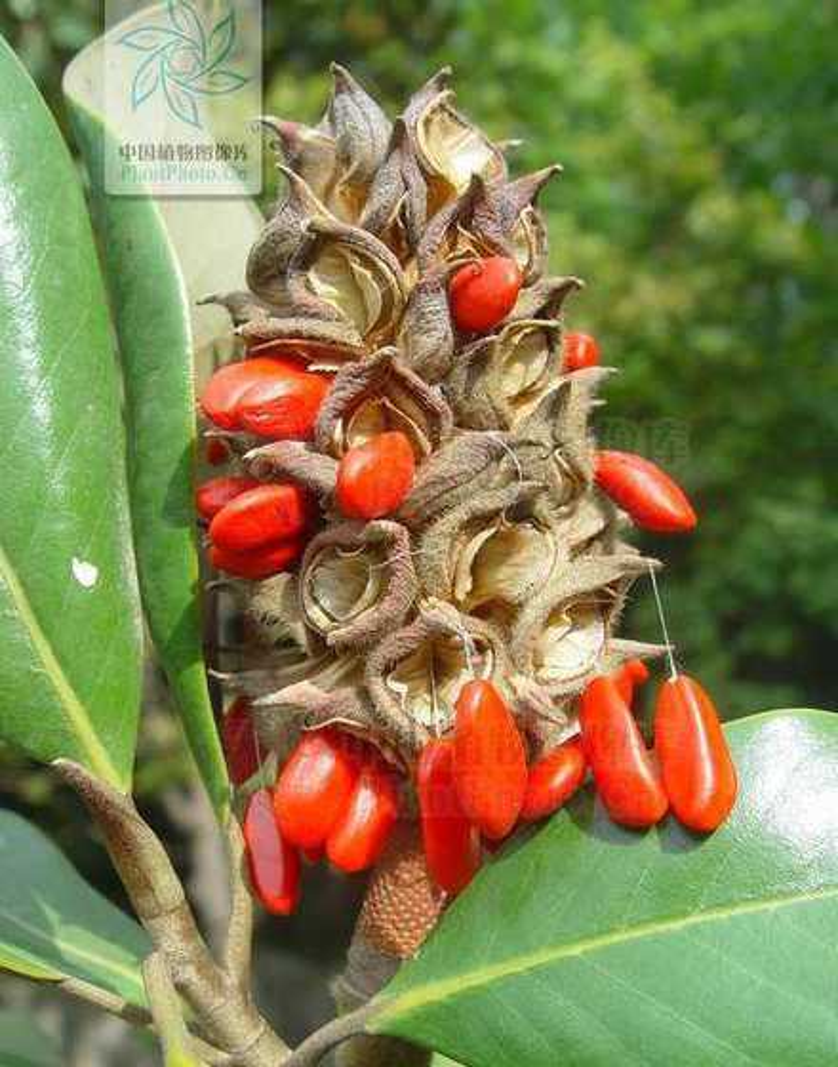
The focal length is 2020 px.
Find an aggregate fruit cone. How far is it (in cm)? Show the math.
Pixel: (418, 456)
Opposite edges: (349, 75), (410, 951)
Span in pixels = √((410 − 349)² + (951 − 75)²) = 878 px
True span ≈ 9.0 cm
Depth = focal length × true span ÷ span in pixels = 2020 × 9.0 ÷ 878 = 20.7 cm
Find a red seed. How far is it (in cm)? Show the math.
Pixel: (694, 755)
Opposite edges: (677, 677), (709, 831)
Span in pixels = √((709 − 677)² + (831 − 677)²) = 157 px
True span ≈ 1.5 cm
Depth = focal length × true span ÷ span in pixels = 2020 × 1.5 ÷ 157 = 19.3 cm
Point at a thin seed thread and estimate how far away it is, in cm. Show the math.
Pixel: (663, 624)
Opposite edges: (650, 564), (675, 677)
Span in pixels = √((675 − 650)² + (677 − 564)²) = 116 px
True span ≈ 1.2 cm
Depth = focal length × true span ÷ span in pixels = 2020 × 1.2 ÷ 116 = 20.9 cm
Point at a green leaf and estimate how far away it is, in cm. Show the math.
Pixel: (162, 391)
Opposite edges: (122, 25), (219, 814)
Span in pixels = √((219 − 122)² + (814 − 25)²) = 795 px
True span ≈ 9.0 cm
Depth = focal length × true span ÷ span in pixels = 2020 × 9.0 ÷ 795 = 22.9 cm
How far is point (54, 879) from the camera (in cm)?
27.7
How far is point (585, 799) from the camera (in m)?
0.203
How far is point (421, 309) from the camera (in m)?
0.207
